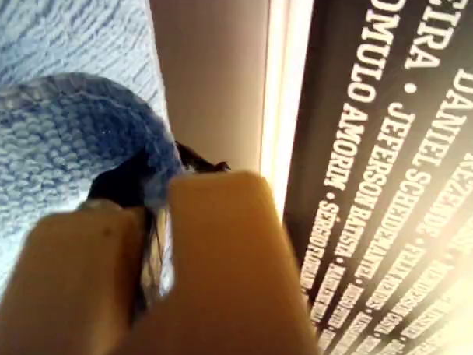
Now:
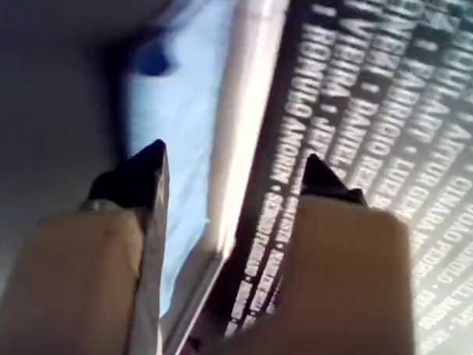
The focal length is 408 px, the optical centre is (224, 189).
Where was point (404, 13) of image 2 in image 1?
out of view
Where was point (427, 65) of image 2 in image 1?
out of view
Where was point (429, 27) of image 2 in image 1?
out of view
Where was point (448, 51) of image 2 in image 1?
out of view
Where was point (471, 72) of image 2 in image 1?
out of view
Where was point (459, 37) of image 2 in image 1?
out of view
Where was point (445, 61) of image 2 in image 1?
out of view
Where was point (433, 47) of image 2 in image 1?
out of view
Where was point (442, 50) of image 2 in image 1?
out of view
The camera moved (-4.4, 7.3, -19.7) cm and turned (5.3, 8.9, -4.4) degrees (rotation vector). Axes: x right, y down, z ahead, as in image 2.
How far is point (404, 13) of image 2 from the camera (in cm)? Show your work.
Same point in image 1: out of view, so can't triangulate
Depth ~ 48.3 cm
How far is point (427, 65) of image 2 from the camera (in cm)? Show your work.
Same point in image 1: out of view, so can't triangulate
Depth ~ 51.4 cm
